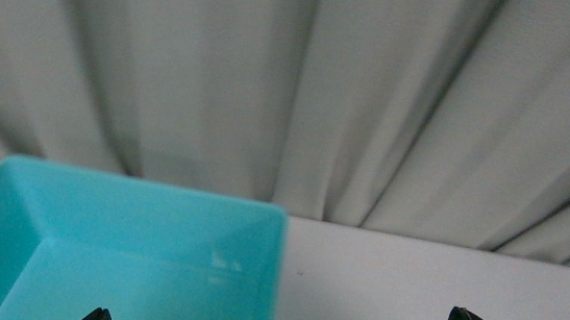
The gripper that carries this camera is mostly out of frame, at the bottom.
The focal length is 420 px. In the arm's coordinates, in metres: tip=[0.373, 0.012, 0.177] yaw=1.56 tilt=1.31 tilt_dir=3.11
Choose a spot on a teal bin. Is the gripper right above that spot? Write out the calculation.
Teal bin: pixel (50, 243)
Going straight down, the gripper lands: below the picture
Error right in the picture ≈ -0.165 m
Error up in the picture ≈ 0.216 m
Picture right, in the arm's axes = (cos(yaw), sin(yaw)) = (cos(1.56), sin(1.56)) = (0.011, 1.000)
Picture up, in the arm's axes = (-sin(yaw), cos(yaw)) = (-1.000, 0.011)
Move = error right × picture right + error up × picture up = -0.165 × (0.011, 1.000) + 0.216 × (-1.000, 0.011) = (-0.218, -0.163) m
Target = tip + move = (0.373, 0.012) + (-0.218, -0.163) = (0.155, -0.151) m
Length of the move = √((-0.218)² + (-0.163)²) = 0.272 m
Lined up (within 0.02 m)? 0.272 ≥ 0.02, so no
